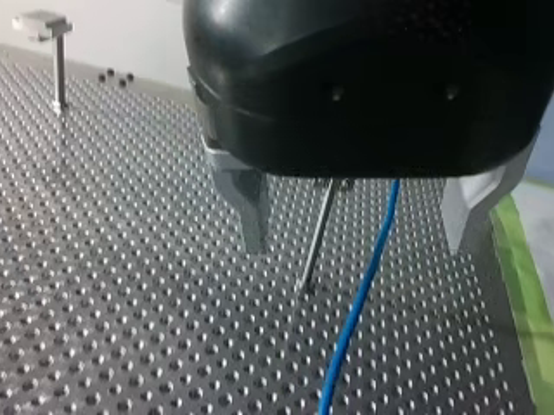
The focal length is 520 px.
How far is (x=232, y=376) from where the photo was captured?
1.224ft

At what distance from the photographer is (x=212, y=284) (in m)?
0.449

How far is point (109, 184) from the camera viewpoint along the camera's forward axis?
55.4 cm

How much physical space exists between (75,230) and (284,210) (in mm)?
208

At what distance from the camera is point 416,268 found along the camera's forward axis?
20.52 inches

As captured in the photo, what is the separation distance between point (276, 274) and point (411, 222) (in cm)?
20.4

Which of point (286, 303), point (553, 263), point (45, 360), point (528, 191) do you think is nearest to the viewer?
point (45, 360)

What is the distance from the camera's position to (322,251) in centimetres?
51.8

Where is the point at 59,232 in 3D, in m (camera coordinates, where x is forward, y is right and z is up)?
(0.473, -0.187, -0.022)

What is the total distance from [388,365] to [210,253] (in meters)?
0.188

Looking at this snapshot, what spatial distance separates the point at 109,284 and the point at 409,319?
9.94 inches

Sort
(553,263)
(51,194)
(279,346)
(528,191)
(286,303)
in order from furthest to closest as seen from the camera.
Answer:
(528,191), (553,263), (51,194), (286,303), (279,346)

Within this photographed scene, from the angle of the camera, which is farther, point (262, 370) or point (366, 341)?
point (366, 341)

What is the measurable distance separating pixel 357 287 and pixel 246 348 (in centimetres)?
13.2

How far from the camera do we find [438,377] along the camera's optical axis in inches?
15.75

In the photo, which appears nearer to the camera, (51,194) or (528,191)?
(51,194)

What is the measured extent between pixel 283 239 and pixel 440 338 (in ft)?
0.583

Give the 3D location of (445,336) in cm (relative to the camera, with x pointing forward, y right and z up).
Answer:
(44.2, 14.6, -11.1)

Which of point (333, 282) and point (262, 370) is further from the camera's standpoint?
point (333, 282)

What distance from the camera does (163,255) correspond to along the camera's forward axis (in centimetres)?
47.1

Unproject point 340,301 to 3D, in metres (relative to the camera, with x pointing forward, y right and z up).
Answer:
(0.459, 0.056, -0.083)

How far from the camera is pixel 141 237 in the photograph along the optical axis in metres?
0.487

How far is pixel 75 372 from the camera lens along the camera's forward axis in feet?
1.178
